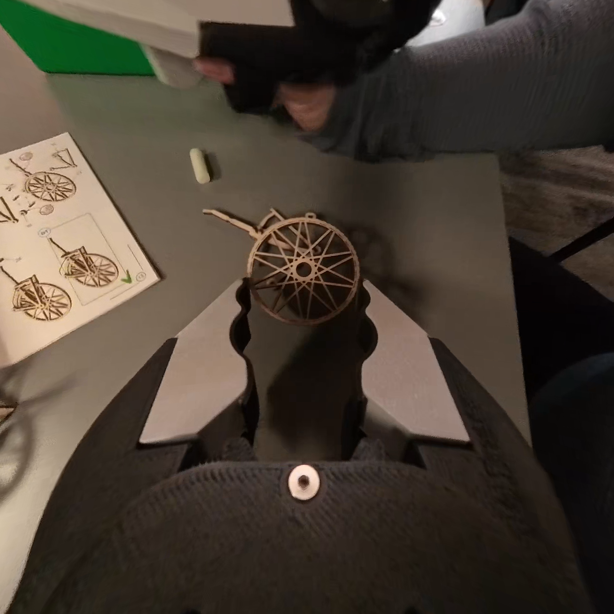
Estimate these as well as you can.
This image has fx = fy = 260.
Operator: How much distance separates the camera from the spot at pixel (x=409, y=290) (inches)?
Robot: 6.7
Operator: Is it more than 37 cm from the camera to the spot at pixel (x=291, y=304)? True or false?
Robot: false
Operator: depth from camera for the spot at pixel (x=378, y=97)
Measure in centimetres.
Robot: 17.4
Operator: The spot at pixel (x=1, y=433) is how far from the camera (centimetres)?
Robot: 13.1
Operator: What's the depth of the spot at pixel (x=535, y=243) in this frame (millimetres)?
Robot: 1037
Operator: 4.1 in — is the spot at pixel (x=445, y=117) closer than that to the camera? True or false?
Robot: false
